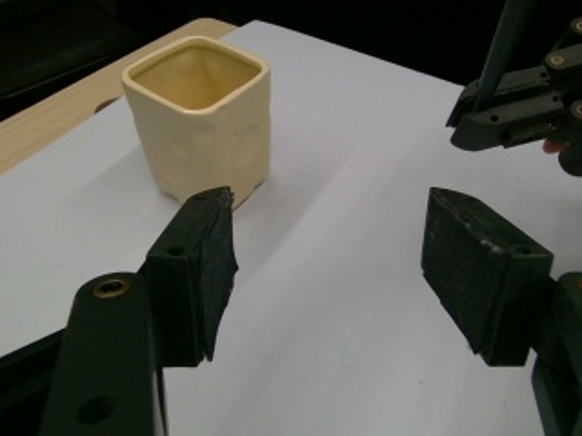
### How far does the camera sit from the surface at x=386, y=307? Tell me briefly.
The surface at x=386, y=307 lies at roughly 283 millimeters from the camera.

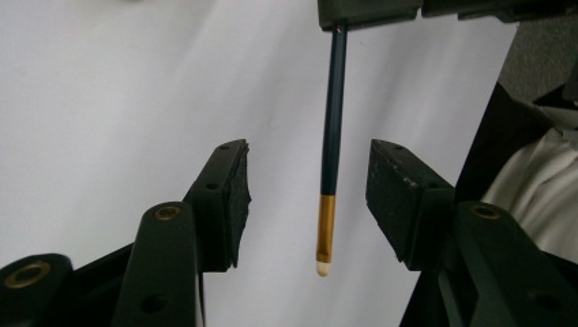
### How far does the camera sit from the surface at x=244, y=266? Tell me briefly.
The surface at x=244, y=266 lies at roughly 229 millimeters from the camera.

